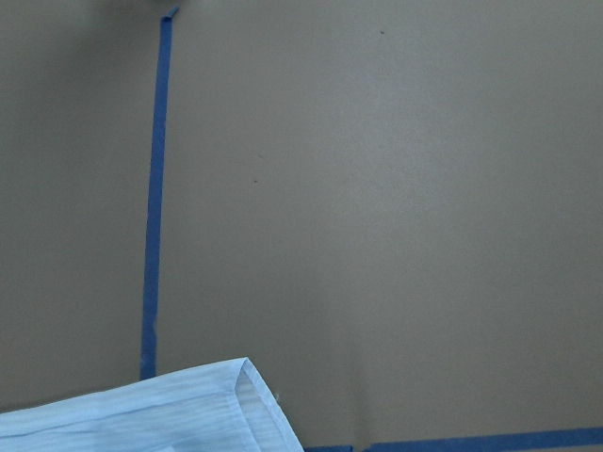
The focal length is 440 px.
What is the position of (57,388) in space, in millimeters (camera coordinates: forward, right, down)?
(275, -155, 104)

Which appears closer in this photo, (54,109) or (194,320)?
(194,320)

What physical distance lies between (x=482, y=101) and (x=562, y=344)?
190 millimetres

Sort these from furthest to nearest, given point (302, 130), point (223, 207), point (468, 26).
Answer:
point (468, 26) → point (302, 130) → point (223, 207)

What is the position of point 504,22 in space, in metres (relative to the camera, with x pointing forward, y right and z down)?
(0.376, 0.175, -0.176)

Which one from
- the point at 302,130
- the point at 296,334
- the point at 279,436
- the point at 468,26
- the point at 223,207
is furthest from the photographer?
the point at 468,26

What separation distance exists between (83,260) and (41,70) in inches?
6.77

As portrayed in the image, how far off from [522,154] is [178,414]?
0.998ft

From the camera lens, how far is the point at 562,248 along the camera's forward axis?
307mm

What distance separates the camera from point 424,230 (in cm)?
31.1

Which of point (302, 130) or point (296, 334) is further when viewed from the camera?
point (302, 130)

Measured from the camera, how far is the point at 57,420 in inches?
10.34

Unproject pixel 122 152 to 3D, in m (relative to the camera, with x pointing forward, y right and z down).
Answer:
(0.332, -0.137, -0.055)

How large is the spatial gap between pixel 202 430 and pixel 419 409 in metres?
0.134

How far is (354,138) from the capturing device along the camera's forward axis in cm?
33.7

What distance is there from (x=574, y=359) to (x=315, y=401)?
0.170 meters

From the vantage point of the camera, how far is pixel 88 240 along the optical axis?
308 millimetres

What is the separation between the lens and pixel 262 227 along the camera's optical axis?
12.29 inches

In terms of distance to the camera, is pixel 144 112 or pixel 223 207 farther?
pixel 144 112

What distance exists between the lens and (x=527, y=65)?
1.184 feet

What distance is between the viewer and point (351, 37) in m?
0.370

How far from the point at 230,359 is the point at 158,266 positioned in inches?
3.22

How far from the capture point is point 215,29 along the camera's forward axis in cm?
37.1
